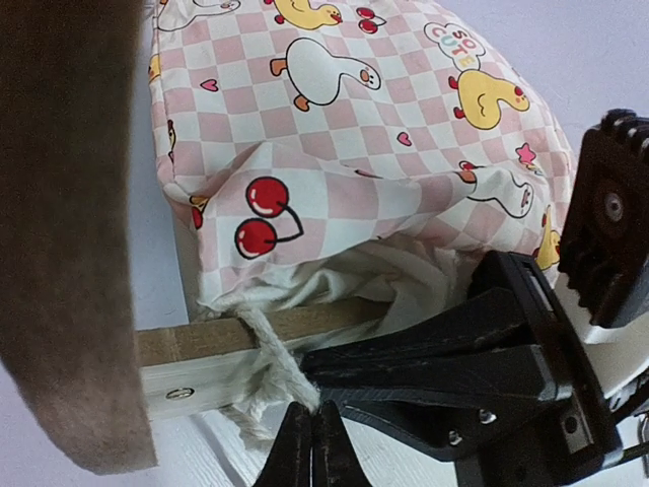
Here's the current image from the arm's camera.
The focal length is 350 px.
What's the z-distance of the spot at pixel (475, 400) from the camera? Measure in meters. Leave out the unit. 0.093
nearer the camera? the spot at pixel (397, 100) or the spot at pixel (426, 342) spot at pixel (426, 342)
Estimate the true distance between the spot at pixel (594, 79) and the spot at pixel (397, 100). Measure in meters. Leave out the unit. 0.562
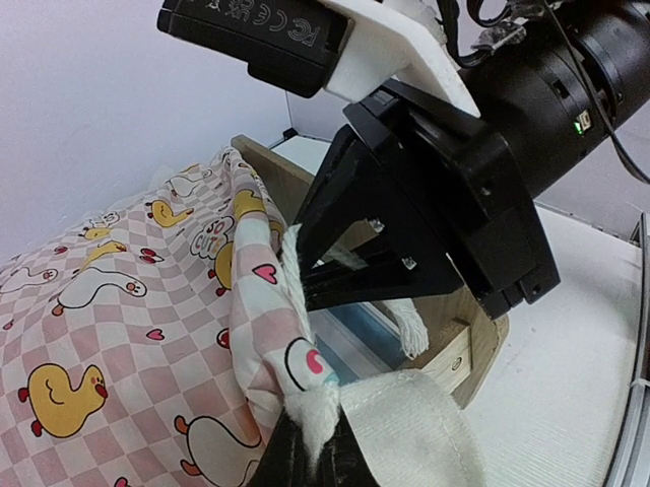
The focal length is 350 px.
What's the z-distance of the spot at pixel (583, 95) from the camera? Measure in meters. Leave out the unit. 0.085
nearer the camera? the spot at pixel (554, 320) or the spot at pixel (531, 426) spot at pixel (531, 426)
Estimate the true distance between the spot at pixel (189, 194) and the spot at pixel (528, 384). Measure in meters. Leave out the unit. 0.394
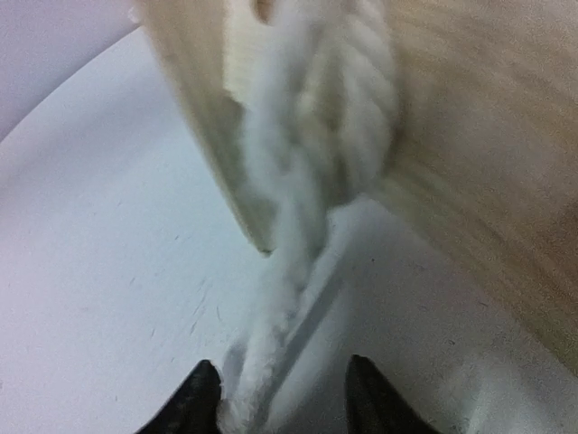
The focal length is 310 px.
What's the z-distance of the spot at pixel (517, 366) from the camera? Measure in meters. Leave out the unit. 0.084
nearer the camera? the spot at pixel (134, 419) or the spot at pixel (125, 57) spot at pixel (134, 419)
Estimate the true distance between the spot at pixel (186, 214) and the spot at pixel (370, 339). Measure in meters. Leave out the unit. 0.105
